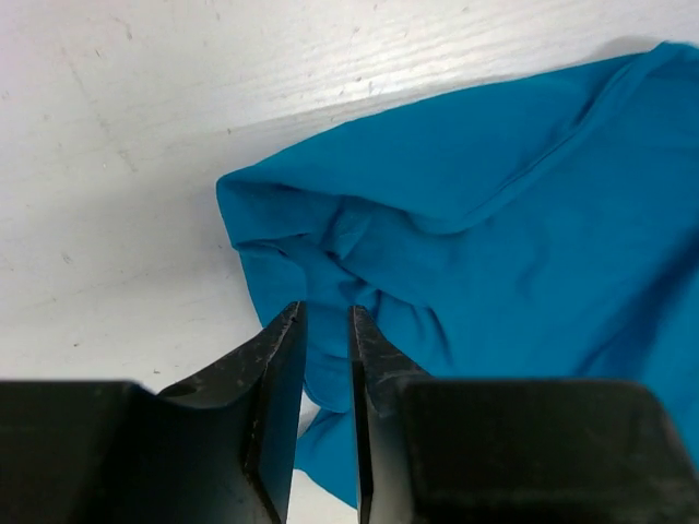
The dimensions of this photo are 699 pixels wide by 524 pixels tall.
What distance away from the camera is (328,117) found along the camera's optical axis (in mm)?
223

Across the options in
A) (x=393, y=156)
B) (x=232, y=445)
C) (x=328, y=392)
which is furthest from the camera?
(x=328, y=392)

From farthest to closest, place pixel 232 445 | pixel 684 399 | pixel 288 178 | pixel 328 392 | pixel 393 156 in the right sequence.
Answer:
pixel 684 399, pixel 328 392, pixel 393 156, pixel 288 178, pixel 232 445

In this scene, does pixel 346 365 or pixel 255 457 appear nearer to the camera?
pixel 255 457

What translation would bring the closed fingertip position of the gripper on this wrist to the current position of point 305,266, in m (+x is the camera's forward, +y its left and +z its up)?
(0.073, 0.013, 0.016)

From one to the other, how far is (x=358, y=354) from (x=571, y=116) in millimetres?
199

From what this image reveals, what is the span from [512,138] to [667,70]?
9.4 centimetres

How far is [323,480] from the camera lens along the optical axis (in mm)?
265

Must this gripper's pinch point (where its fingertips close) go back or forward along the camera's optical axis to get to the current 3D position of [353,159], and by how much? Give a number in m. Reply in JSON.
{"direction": "forward", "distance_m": 0.046}

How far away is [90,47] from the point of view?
0.674ft

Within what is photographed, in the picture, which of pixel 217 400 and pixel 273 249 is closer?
pixel 217 400

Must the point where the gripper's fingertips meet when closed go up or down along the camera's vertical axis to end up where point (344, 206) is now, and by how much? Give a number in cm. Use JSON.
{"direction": "up", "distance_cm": 4.8}

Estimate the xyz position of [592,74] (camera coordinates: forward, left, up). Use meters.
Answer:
(0.221, -0.131, 0.100)

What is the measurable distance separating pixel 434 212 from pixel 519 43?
101 millimetres

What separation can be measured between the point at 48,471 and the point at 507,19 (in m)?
0.26

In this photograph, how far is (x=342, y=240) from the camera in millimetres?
224

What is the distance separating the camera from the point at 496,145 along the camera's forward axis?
0.22m

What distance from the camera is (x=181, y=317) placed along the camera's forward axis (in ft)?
0.81

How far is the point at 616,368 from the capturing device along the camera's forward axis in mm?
261

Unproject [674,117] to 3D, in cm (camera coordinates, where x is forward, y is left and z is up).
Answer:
(23.4, -18.4, 8.2)

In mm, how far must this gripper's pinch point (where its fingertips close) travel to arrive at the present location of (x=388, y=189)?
79

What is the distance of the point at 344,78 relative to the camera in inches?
8.61

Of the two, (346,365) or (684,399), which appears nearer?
(346,365)

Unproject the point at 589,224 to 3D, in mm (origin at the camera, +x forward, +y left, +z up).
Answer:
(249, -145, 24)

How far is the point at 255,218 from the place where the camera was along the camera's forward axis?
18.3cm

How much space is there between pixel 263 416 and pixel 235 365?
0.01 meters

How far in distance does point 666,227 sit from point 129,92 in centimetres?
31.0
